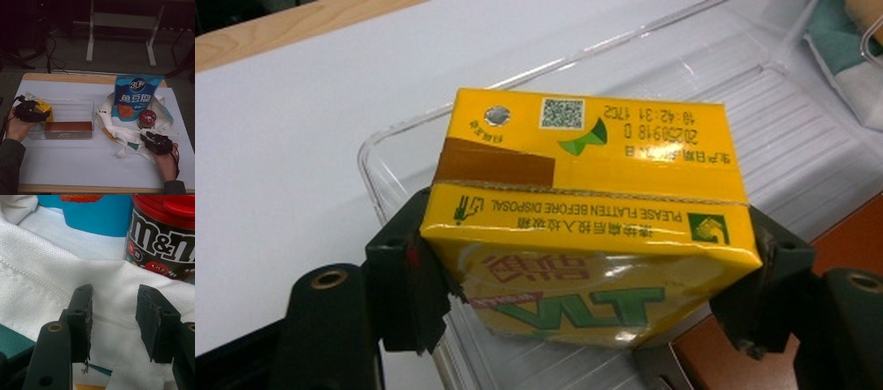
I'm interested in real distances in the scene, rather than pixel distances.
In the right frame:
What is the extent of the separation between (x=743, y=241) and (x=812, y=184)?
6.94 inches

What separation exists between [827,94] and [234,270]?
368 mm

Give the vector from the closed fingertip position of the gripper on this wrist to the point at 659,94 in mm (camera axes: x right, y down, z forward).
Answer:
(70, -68, 121)

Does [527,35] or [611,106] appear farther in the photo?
[527,35]

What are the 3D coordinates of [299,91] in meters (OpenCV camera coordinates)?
(-0.165, -0.071, 0.241)

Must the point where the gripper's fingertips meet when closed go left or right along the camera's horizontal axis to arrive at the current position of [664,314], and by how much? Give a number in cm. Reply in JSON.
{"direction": "right", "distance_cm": 2.6}

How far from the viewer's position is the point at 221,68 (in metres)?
0.252

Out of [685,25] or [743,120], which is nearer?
[743,120]

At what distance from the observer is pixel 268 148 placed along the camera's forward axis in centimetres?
22.1

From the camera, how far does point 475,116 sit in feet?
0.273

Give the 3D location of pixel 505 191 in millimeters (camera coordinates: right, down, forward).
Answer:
(-7, -1, 75)

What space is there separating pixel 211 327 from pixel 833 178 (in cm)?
34.1

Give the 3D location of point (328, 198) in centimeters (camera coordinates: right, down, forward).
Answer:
(-12.3, 0.2, 20.4)

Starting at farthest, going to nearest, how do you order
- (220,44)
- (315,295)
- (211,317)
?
1. (220,44)
2. (211,317)
3. (315,295)

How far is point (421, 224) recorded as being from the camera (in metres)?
0.074

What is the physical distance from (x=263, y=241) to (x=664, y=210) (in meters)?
0.216

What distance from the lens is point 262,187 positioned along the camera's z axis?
20.9cm

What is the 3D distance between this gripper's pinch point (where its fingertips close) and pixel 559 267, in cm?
3.8

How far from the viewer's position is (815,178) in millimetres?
202

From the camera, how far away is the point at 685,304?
0.089 metres

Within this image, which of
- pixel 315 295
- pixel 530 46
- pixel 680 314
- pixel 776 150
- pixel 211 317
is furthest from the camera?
pixel 530 46

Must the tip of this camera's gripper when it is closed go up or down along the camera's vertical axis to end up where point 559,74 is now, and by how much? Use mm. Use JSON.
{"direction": "up", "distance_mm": 86}

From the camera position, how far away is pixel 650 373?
5.22 inches

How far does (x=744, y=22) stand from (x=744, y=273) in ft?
0.871

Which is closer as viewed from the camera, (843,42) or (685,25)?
(843,42)

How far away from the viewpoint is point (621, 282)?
0.080 m

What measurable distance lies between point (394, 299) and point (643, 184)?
5.6 cm
